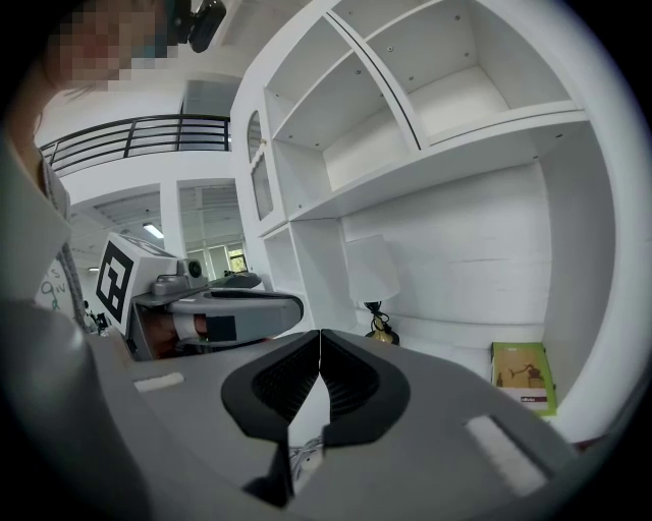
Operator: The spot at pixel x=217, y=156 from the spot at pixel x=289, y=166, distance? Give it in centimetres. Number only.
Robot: 207.9
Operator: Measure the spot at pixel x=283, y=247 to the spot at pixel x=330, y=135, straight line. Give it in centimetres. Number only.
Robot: 54.0
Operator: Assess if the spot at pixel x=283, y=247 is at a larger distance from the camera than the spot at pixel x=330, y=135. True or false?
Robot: true
